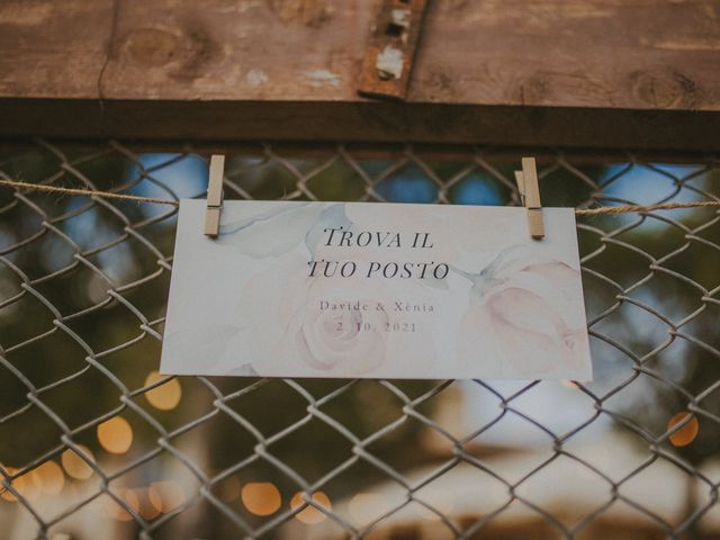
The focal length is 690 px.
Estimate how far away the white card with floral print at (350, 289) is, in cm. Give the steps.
Edges: (168, 289), (583, 298)
True size ≈ 20.0 cm
Apparent size = √((583 - 168)² + (298 - 289)²) = 415 px
Depth = focal length × true size / apparent size = 690 × 20.0 / 415 = 33.3 cm
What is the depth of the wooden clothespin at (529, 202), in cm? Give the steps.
Edges: (524, 157), (534, 240)
True size ≈ 4.3 cm
Apparent size = √((534 - 524)² + (240 - 157)²) = 84 px
Depth = focal length × true size / apparent size = 690 × 4.3 / 84 = 35.3 cm
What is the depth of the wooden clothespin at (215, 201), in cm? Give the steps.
Edges: (218, 154), (211, 238)
True size ≈ 4.2 cm
Apparent size = √((218 - 211)² + (238 - 154)²) = 84 px
Depth = focal length × true size / apparent size = 690 × 4.2 / 84 = 34.5 cm
